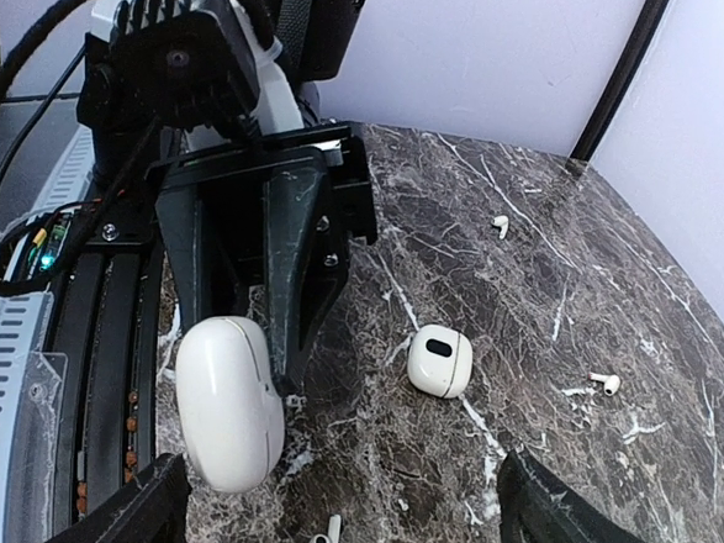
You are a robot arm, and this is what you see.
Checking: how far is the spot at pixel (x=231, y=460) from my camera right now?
10.2 cm
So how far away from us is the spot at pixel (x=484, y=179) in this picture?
52.7 cm
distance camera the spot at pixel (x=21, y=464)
16.4 cm
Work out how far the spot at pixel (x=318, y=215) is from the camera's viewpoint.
15.1 cm
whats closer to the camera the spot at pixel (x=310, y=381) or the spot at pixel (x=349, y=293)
the spot at pixel (x=310, y=381)
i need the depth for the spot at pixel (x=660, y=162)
59.9 cm
